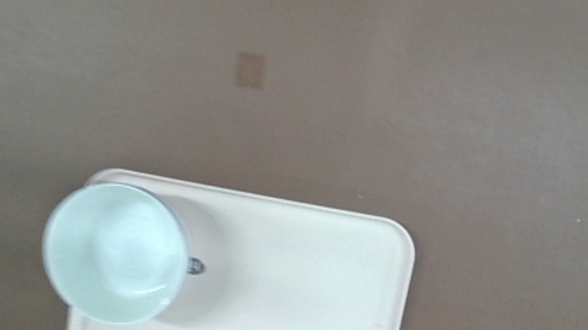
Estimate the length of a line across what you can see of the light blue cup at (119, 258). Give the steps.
Real size ≈ 12.2 cm
Edges: (75, 192), (156, 314)
Apparent size = √((156 - 75)² + (314 - 192)²) = 146 px
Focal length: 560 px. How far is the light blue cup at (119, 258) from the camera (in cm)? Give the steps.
Distance from the camera = focal length · real size / apparent size = 560 · 12.2 / 146 = 46.8 cm
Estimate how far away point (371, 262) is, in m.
0.52
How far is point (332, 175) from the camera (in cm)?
50.5
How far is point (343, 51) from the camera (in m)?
0.49
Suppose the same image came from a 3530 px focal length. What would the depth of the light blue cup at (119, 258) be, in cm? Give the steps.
Distance from the camera = focal length · real size / apparent size = 3530 · 12.2 / 146 = 295.0 cm
